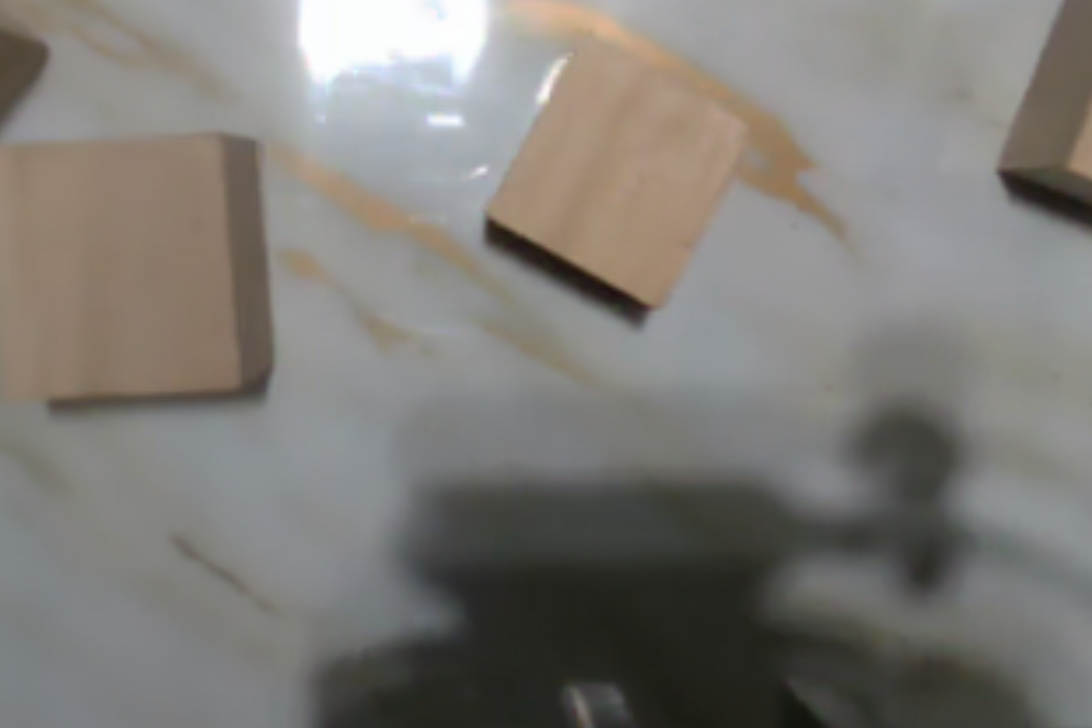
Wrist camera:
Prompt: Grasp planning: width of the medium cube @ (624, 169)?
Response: 4.7 centimetres

